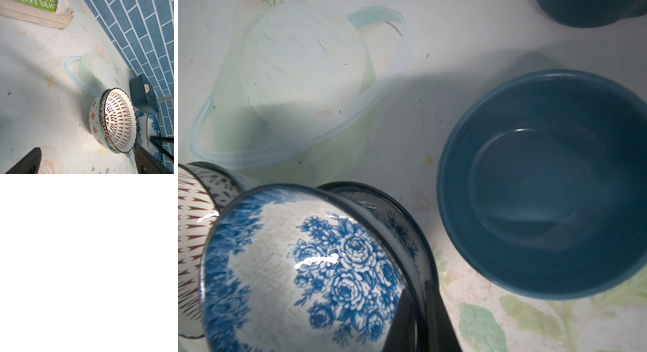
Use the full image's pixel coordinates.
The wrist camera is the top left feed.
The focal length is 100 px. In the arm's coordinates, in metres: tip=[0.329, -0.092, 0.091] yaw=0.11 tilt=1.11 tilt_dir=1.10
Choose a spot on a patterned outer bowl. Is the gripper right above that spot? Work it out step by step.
Patterned outer bowl: at (94, 120)
Going straight down, the gripper lands at: (47, 143)
Gap right in the picture ≈ 0.056 m
Gap up in the picture ≈ 0.032 m
Picture right, in the arm's axes = (cos(yaw), sin(yaw)) = (cos(0.11), sin(0.11)) = (0.994, 0.110)
Picture up, in the arm's axes = (-sin(yaw), cos(yaw)) = (-0.110, 0.994)
Move = gap right × picture right + gap up × picture up = 0.056 × (0.994, 0.110) + 0.032 × (-0.110, 0.994) = (0.052, 0.038) m
Target = tip + move = (0.329, -0.092) + (0.052, 0.038) = (0.381, -0.054) m
Distance to move = √(0.052² + 0.038²) = 0.064 m
Lined up (within 0.02 m)? 0.064 ≥ 0.02, so no
